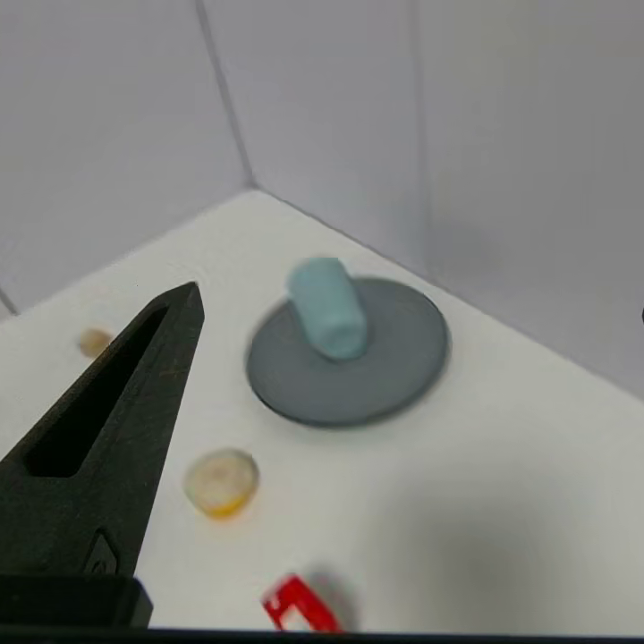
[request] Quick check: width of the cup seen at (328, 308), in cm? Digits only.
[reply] 7.0
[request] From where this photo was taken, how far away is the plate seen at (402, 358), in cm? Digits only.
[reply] 66.5
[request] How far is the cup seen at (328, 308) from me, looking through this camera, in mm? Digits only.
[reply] 634
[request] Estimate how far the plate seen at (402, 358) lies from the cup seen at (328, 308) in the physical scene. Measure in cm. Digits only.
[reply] 10.4
